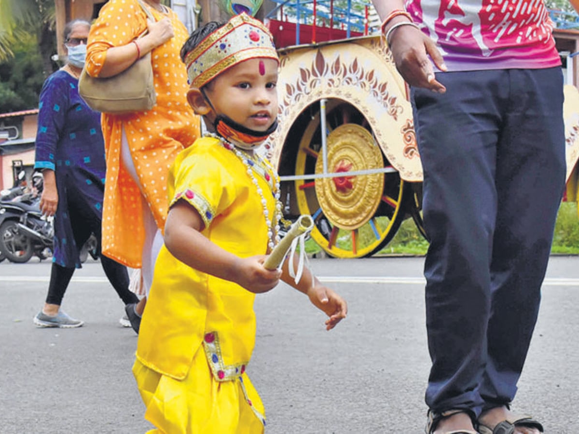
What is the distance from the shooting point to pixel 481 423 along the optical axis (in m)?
2.95

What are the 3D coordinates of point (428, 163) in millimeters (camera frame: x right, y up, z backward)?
(388, 149, -2895)

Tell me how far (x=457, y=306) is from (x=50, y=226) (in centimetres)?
1234

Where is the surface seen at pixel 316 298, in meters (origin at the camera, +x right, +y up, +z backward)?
(0.06, -0.19, -2.39)

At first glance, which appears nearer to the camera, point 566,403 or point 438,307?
point 438,307

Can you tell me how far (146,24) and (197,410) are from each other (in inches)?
94.4

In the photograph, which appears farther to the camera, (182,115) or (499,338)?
(182,115)

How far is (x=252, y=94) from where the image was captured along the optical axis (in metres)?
2.42

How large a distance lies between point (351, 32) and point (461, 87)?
1051 cm

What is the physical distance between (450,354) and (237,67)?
3.30 feet

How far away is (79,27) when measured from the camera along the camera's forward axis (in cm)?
559

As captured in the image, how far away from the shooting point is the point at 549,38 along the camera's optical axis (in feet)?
10.0

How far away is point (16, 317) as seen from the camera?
22.6 ft

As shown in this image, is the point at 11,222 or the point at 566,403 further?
the point at 11,222

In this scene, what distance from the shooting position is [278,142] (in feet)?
42.1

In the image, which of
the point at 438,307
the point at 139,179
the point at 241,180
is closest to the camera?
the point at 241,180

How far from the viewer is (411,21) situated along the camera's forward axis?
2.73 metres

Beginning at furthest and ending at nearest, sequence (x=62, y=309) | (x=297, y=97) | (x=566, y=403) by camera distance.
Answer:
(x=297, y=97) → (x=62, y=309) → (x=566, y=403)

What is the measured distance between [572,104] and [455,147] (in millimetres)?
8693

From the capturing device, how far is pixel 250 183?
2443mm

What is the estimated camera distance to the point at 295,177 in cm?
1278

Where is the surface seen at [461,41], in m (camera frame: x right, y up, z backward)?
(0.49, 0.49, -2.93)

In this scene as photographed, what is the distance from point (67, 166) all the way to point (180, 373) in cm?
359
